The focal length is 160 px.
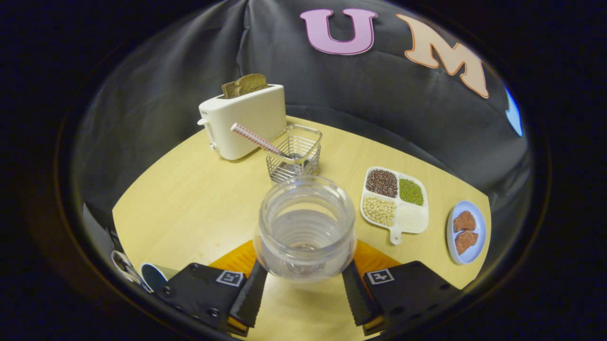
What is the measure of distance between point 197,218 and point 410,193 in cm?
45.3

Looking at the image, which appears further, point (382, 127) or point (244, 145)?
point (382, 127)

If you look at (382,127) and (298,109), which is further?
(298,109)

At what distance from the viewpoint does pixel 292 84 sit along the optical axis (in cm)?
61.4

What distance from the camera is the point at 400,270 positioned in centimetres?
6.2

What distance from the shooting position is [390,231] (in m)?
0.22

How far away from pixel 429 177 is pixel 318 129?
36.5 centimetres

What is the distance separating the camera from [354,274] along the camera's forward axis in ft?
0.24

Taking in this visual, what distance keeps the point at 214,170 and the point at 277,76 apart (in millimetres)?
623

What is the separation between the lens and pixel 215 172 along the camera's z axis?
13.75 inches

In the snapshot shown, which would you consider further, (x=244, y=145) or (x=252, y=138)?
(x=244, y=145)

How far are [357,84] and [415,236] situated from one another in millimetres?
565

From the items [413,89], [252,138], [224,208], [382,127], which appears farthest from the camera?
[382,127]

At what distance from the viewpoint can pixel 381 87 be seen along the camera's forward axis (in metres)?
0.40

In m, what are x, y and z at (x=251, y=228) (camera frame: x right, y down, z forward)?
(-0.099, 0.107, 0.250)

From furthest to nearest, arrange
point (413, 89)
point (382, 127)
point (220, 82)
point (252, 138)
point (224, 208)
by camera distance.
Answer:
point (220, 82), point (382, 127), point (413, 89), point (224, 208), point (252, 138)

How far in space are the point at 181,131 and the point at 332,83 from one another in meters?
0.81

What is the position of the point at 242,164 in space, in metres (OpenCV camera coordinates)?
(-0.163, -0.033, 0.366)

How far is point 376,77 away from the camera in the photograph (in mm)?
386

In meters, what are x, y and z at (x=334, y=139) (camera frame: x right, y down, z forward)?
(0.078, -0.121, 0.426)

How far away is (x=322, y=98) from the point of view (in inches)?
23.28

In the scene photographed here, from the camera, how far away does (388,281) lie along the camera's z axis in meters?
0.06

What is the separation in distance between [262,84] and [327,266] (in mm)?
457
